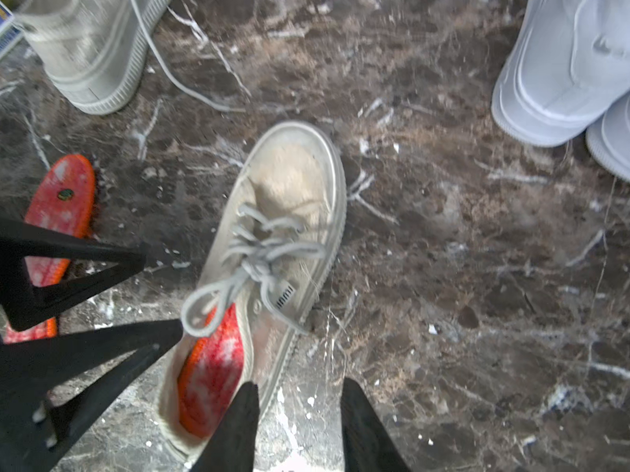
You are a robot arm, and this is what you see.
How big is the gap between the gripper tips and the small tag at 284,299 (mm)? 90 mm.
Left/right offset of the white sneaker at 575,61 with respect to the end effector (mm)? Right 181 mm.
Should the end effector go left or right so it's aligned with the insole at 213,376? Left.
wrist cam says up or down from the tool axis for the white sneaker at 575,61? Up.
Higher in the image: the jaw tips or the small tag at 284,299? The small tag at 284,299.
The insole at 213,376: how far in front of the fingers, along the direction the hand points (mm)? 72 mm.
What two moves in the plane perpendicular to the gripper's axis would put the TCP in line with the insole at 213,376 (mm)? Left 62 mm and down 84 mm.
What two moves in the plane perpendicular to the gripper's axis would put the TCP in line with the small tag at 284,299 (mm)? Left 9 mm and down 28 mm.
